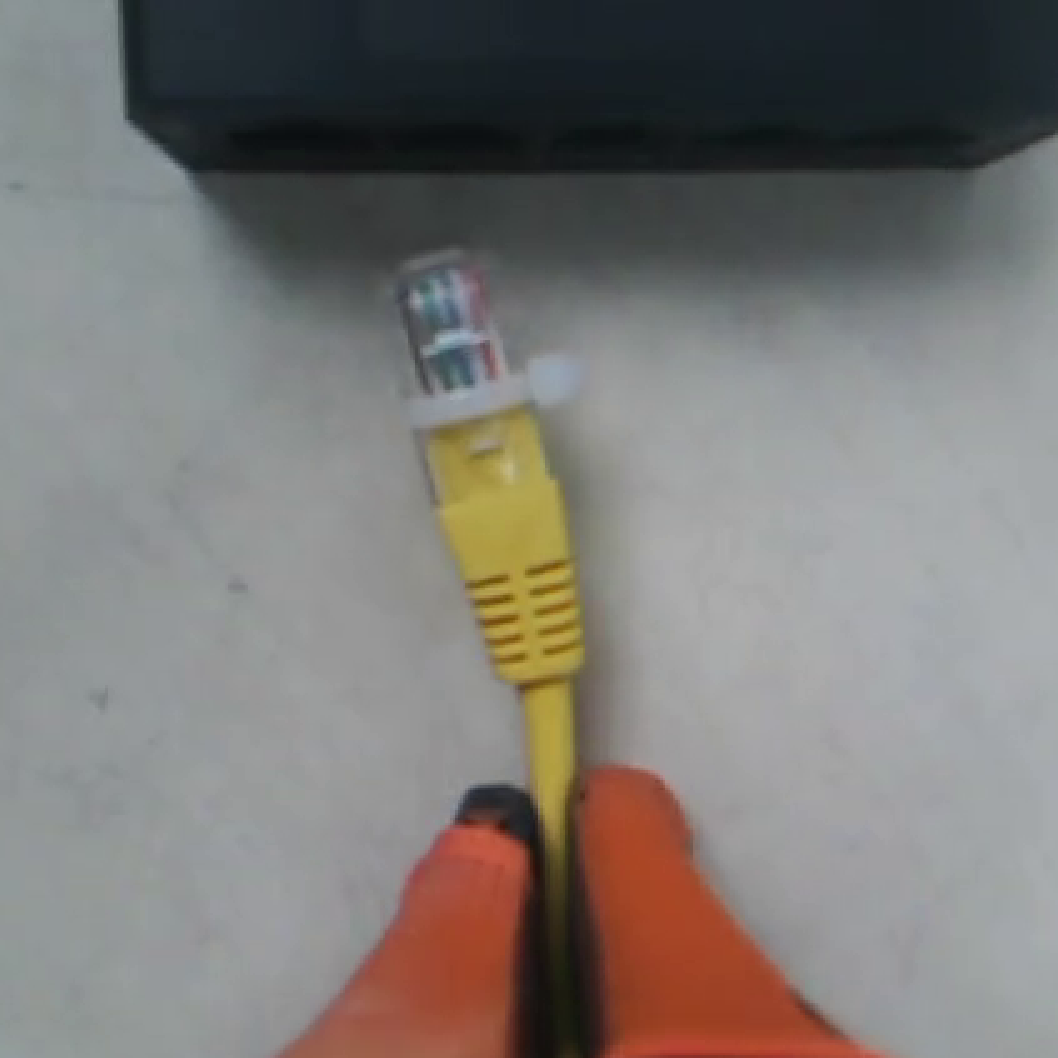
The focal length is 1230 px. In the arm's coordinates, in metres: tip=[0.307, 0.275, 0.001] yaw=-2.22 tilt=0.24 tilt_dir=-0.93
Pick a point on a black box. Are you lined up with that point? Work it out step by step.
Black box: at (611, 76)
Where the gripper would land: (547, 853)
Offset right in the picture ≈ 0.001 m
Offset up in the picture ≈ 0.073 m
Picture right, in the arm's axes = (cos(yaw), sin(yaw)) = (cos(-2.22), sin(-2.22)) = (-0.605, -0.797)
Picture up, in the arm's axes = (-sin(yaw), cos(yaw)) = (0.797, -0.605)
Move = offset right × picture right + offset up × picture up = 0.001 × (-0.605, -0.797) + 0.073 × (0.797, -0.605) = (0.058, -0.045) m
New position = tip + move = (0.307, 0.275) + (0.058, -0.045) = (0.365, 0.230) m
Length of the move = √(0.058² + (-0.045)²) = 0.073 m
Lined up (within 0.02 m)? 0.073 ≥ 0.02, so no
